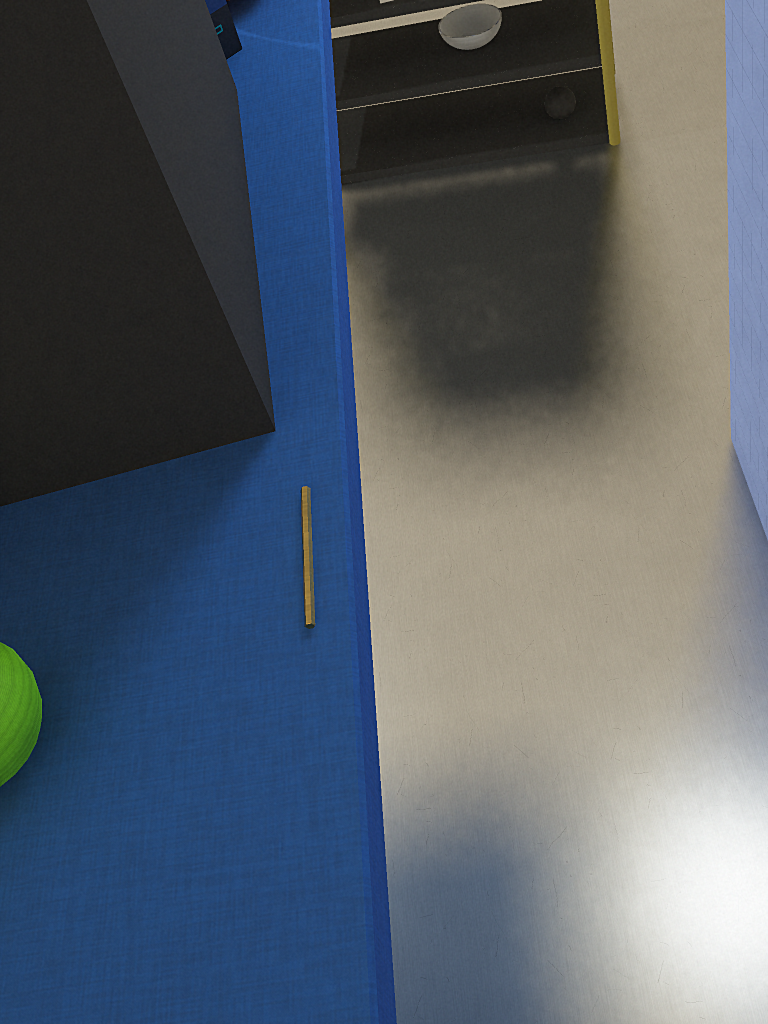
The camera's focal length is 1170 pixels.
What is the true 3D distance from the spot at (248, 414) to the spot at (63, 179) in inches? Round it.
Answer:
~5 in
Please report the distance between the lens and the spot at (63, 179). Measure in inches. Round it.
Answer:
~16 in
Say which is nearer to the lens: the spot at (393, 539) or the spot at (248, 414).
Answer:
The spot at (248, 414)
Is it the spot at (69, 290) or the spot at (405, 740) that's closer to the camera?
Answer:
The spot at (69, 290)
